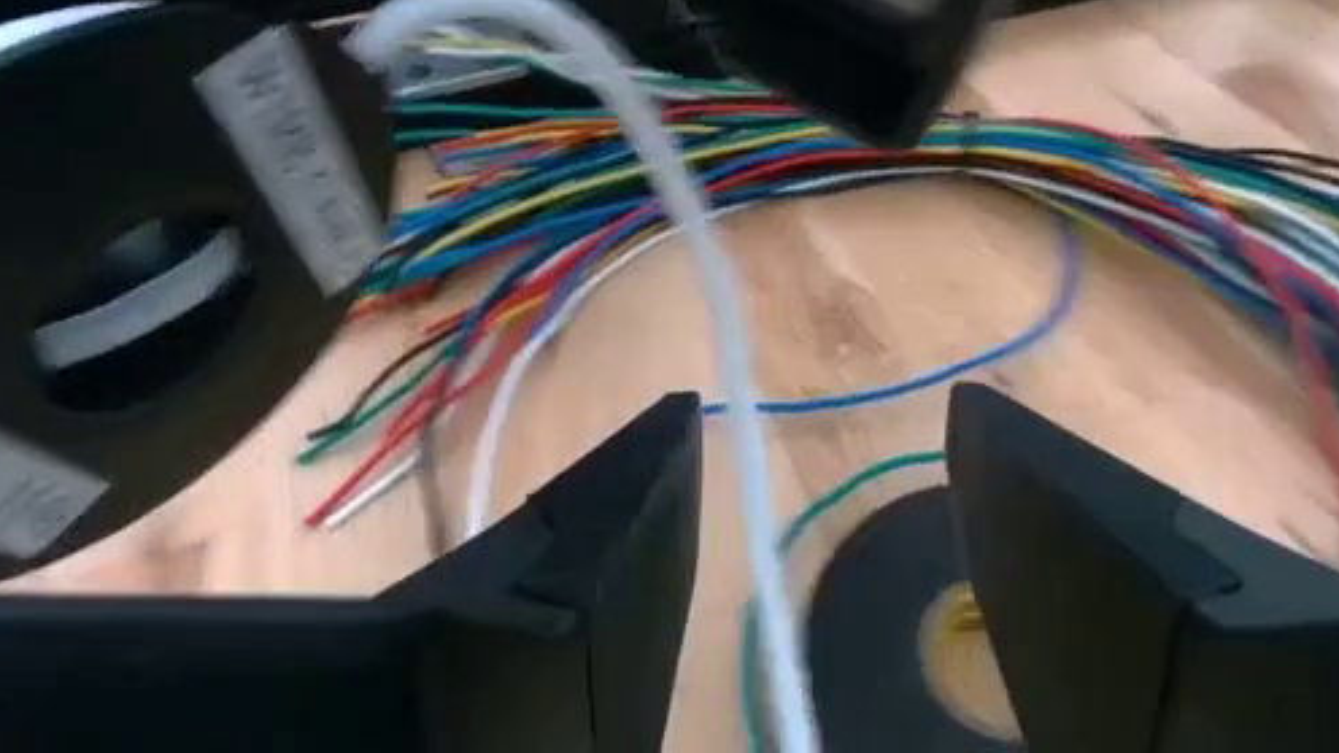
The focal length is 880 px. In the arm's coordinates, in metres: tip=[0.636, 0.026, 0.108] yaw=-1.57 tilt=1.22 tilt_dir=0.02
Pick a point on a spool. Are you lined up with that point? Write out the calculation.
Spool: pixel (139, 147)
Going straight down, the gripper lands at: (841, 707)
Gap right in the picture ~ -0.062 m
Gap up in the picture ~ -0.004 m
Picture right, in the arm's axes = (cos(yaw), sin(yaw)) = (cos(-1.57), sin(-1.57)) = (0.001, -1.000)
Picture up, in the arm's axes = (-sin(yaw), cos(yaw)) = (1.000, 0.001)
Move = gap right * picture right + gap up * picture up = -0.062 * (0.001, -1.000) + (-0.004) * (1.000, 0.001) = (-0.004, 0.062) m
New position = tip + move = (0.636, 0.026) + (-0.004, 0.062) = (0.632, 0.088) m
Distance to move = sqrt((-0.004)**2 + 0.062**2) = 0.062 m
Lined up (within 0.02 m)? 0.062 >= 0.02, so no
